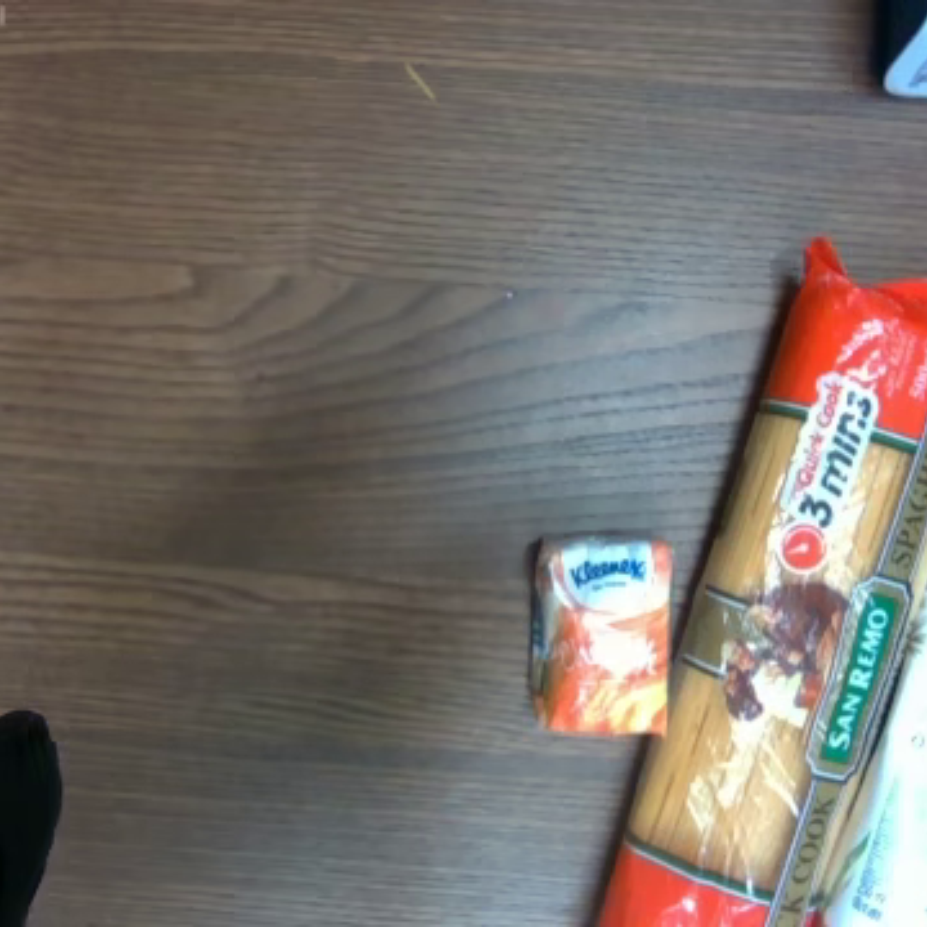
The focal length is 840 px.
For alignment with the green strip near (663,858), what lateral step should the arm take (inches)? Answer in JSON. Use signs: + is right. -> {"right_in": 2.8}
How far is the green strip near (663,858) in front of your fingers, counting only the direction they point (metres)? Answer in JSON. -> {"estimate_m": 0.155}
